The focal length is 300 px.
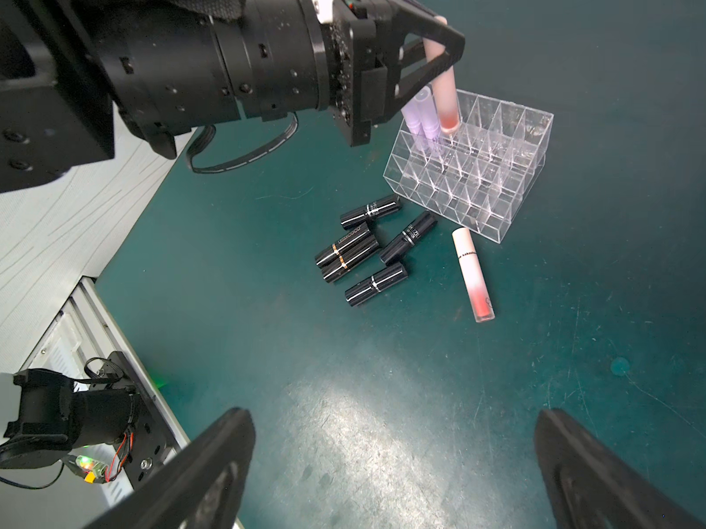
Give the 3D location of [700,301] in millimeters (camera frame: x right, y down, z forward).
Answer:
(285, 29, 212)

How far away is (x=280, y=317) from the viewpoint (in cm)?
40.5

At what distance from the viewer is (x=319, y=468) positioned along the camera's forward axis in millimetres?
325

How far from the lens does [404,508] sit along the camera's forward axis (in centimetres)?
27.6

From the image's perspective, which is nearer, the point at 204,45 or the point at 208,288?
the point at 204,45

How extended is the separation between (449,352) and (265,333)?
0.24m

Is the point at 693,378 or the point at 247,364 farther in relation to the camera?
the point at 247,364

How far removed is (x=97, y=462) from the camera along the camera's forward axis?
454 millimetres

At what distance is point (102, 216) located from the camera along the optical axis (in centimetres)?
60.9

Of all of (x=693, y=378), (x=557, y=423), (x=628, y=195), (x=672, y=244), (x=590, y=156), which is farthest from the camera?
(x=590, y=156)

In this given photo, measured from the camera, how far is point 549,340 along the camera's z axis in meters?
0.26

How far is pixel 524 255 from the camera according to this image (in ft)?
0.93

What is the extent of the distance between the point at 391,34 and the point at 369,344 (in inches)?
10.57

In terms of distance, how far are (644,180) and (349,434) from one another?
376mm

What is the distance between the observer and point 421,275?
0.33 meters

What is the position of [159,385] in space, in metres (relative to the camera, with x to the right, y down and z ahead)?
(-0.274, 0.161, 0.468)

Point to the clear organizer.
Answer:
(483,183)

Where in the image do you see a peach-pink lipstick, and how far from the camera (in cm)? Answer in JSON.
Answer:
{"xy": [445, 96], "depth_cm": 24.1}

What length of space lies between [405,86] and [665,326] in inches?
10.90
